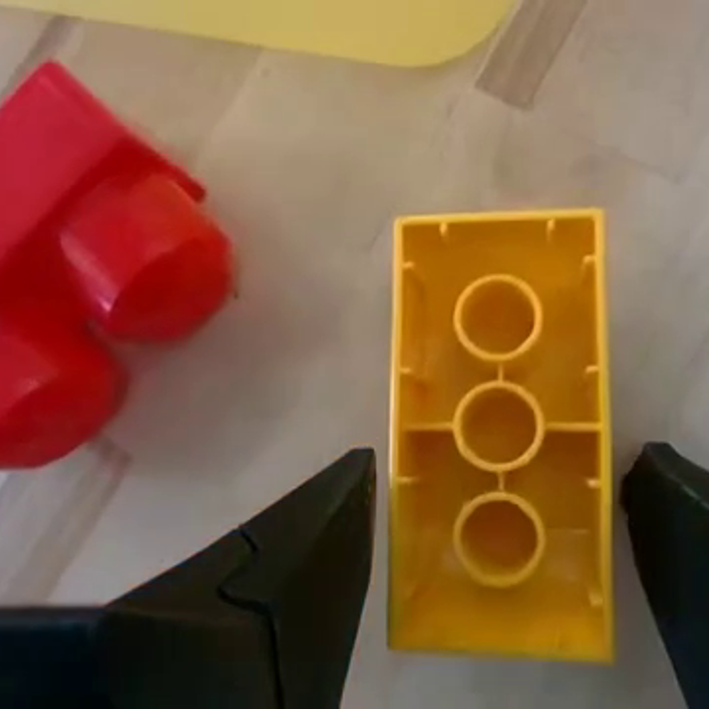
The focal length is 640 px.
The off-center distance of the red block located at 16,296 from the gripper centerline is 79 millimeters left.
